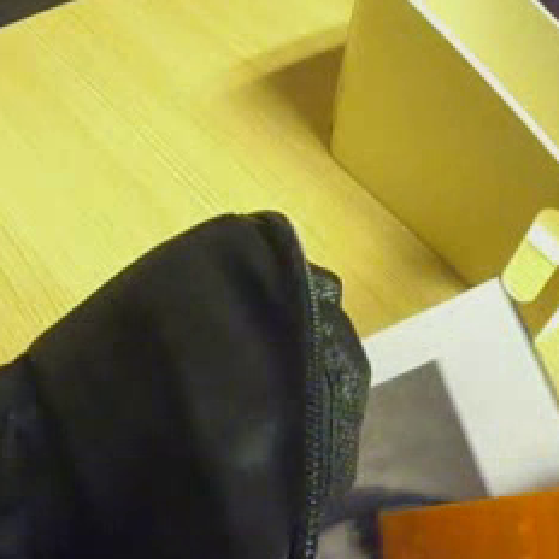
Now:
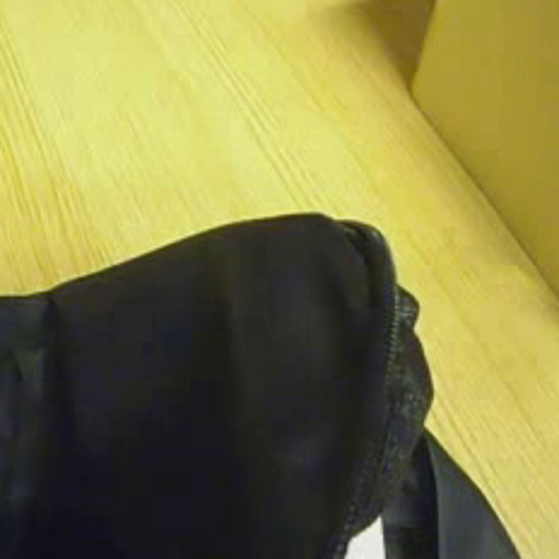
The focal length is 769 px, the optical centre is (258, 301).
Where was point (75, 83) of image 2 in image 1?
[36, 190]
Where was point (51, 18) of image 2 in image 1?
out of view
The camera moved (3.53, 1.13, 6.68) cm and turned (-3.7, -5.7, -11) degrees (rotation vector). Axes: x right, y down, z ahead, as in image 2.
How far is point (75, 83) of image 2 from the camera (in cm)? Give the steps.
Same point in image 1: (36, 190)
Lens distortion: too large to triangulate
Estimated depth ≈ 47.5 cm
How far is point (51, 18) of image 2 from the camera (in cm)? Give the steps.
Same point in image 1: out of view, so can't triangulate
Estimated depth ≈ 50.3 cm
